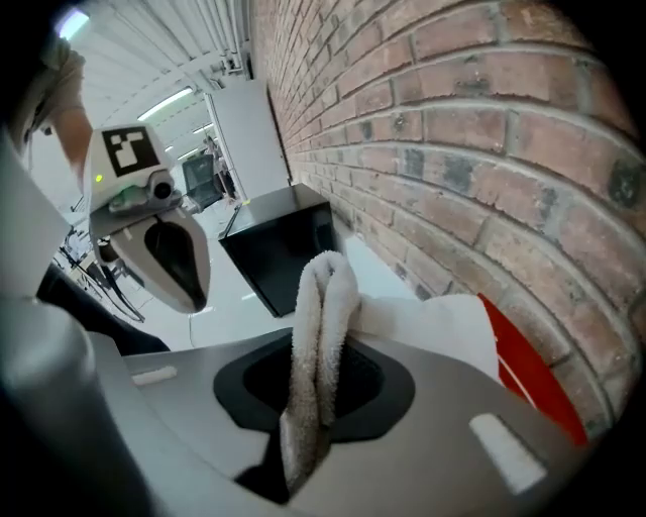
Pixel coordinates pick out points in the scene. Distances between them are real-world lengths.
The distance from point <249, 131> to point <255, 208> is 1263 mm.
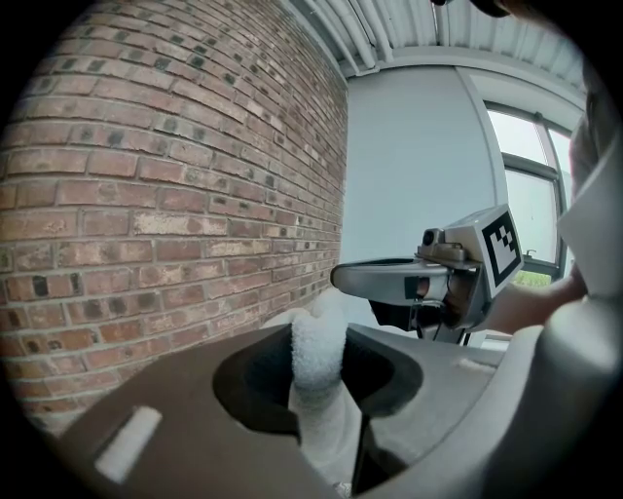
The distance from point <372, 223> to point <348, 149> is 643 mm.
